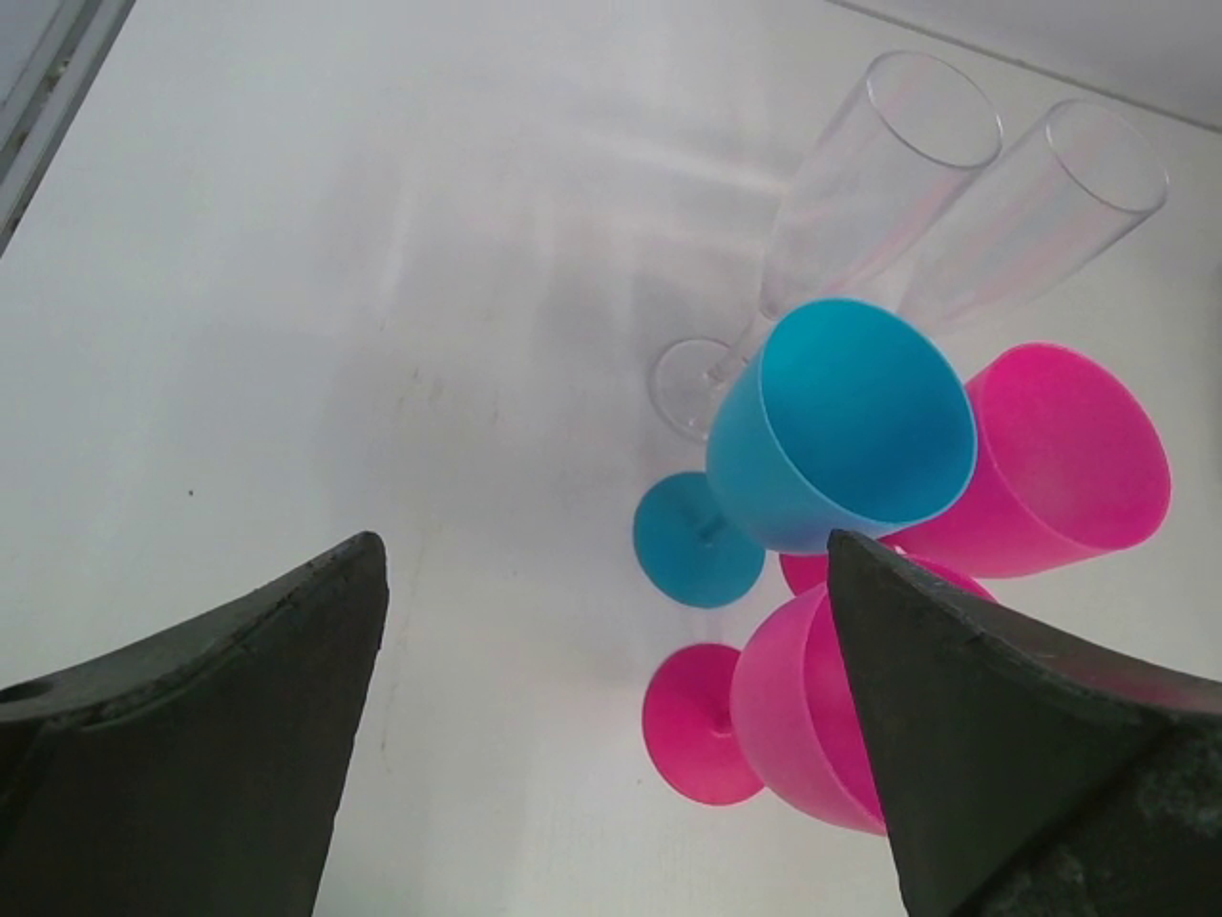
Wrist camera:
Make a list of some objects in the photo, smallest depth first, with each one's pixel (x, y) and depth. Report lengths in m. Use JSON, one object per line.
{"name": "clear champagne flute", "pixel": [915, 130], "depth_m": 0.258}
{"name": "clear champagne flute", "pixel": [1081, 178], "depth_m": 0.277}
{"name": "blue plastic goblet", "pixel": [846, 417], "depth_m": 0.301}
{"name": "pink plastic goblet", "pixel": [1070, 469], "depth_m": 0.304}
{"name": "pink plastic goblet", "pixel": [722, 725], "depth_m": 0.361}
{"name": "pink plastic goblet", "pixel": [800, 574], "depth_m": 0.403}

